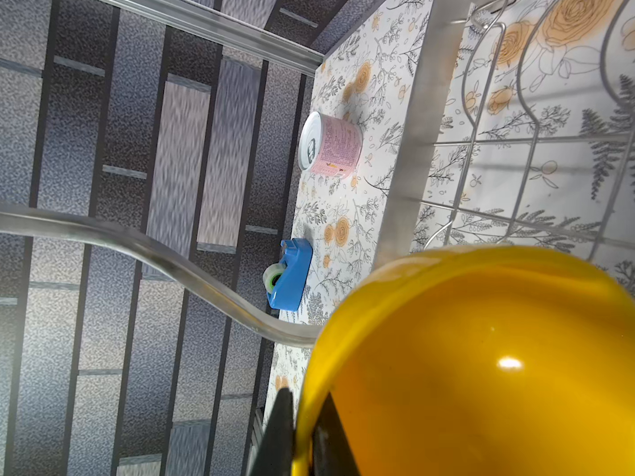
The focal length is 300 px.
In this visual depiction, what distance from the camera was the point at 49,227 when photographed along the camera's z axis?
0.490 ft

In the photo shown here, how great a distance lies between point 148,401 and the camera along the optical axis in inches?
23.33

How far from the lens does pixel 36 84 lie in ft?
1.51

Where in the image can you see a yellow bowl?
[494, 370]

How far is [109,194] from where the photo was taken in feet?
1.71

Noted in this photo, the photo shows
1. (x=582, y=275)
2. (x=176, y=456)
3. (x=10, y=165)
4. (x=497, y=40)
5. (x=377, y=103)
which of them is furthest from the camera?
(x=176, y=456)

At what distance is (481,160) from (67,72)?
2.068 ft

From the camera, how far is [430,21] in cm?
20.4

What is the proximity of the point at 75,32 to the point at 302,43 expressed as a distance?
39.7 cm

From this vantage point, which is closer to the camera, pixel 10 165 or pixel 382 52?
pixel 382 52

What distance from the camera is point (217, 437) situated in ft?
2.17

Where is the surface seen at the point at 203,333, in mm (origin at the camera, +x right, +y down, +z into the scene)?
(-242, 188, 622)

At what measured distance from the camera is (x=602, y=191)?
169mm

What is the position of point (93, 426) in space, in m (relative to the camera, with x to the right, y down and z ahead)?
(-0.433, 0.338, 0.556)

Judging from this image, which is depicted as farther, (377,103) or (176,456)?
(176,456)

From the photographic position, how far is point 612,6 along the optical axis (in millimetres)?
174

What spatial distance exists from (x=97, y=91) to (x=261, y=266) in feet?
1.40

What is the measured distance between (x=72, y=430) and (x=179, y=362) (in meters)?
0.21
